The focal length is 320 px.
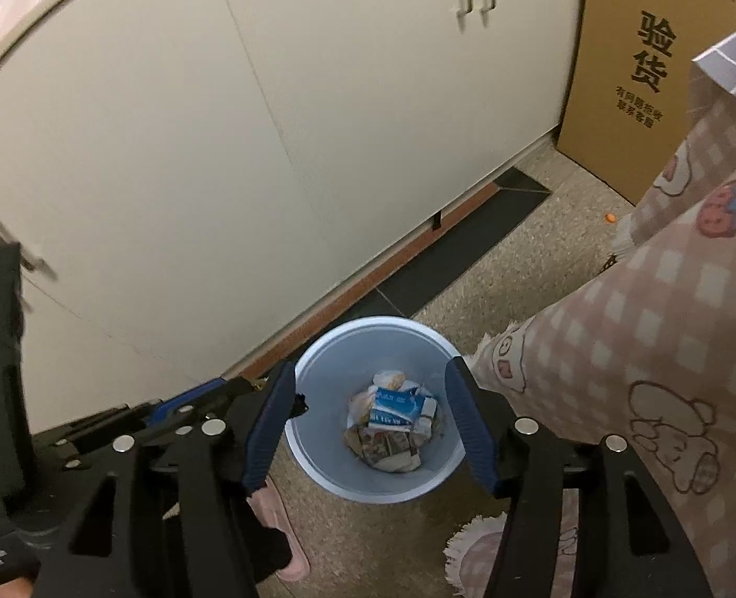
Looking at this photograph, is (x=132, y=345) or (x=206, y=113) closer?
(x=206, y=113)

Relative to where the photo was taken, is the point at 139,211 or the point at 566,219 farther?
the point at 566,219

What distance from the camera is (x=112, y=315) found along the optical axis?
36.5 cm

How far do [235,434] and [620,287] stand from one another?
0.15m

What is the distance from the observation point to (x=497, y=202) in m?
0.83

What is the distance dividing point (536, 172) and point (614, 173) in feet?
0.92

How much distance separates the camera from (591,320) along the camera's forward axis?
12.9cm

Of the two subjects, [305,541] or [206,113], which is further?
[305,541]

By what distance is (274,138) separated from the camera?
364 millimetres

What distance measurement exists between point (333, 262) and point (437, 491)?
504 mm

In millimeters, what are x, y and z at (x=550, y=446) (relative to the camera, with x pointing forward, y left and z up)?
(71, -49, -41)

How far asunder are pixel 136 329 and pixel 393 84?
54.9cm

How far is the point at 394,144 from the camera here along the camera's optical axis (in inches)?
19.82

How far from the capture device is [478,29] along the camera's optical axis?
1.286 feet

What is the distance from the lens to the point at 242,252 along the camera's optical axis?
46.8cm

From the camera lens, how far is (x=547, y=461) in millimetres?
65

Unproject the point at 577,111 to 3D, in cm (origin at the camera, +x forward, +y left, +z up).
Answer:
(71.9, -65.4, 57.3)

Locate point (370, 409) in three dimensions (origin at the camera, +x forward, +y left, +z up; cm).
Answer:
(59.9, -0.4, -21.2)

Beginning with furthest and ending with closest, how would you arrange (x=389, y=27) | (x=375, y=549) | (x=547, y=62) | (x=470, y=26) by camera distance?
1. (x=547, y=62)
2. (x=375, y=549)
3. (x=470, y=26)
4. (x=389, y=27)

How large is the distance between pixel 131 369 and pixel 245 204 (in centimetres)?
36.8

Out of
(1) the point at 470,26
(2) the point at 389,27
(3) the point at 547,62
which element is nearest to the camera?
(2) the point at 389,27

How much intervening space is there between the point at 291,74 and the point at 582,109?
2.955ft

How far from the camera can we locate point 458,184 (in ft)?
2.38
